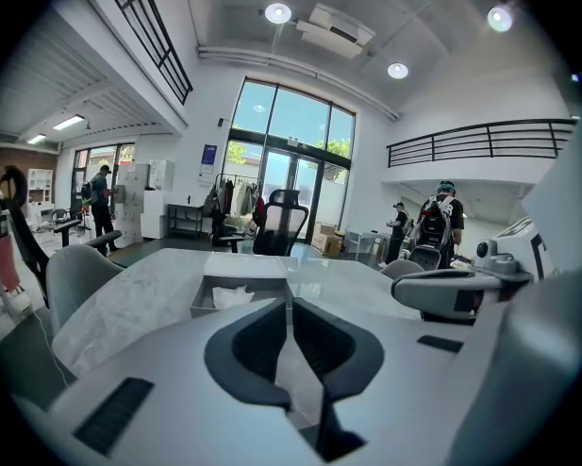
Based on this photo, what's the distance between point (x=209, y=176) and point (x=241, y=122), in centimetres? approx. 162.6 cm
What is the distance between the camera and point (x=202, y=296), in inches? approx. 12.3 in
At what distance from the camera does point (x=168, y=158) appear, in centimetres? approx. 238.5 cm
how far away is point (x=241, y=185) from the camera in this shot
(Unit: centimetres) approx. 280.1 cm
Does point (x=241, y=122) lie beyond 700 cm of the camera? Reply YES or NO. NO
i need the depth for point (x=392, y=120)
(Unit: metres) approx. 3.553 m
